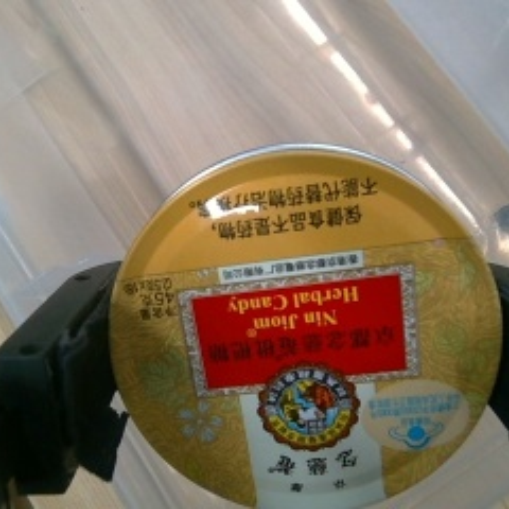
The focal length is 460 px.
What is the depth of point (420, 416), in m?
0.071
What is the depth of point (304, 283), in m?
0.068
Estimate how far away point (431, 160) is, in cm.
20.6
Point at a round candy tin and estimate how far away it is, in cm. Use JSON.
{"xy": [306, 312], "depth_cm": 6.8}
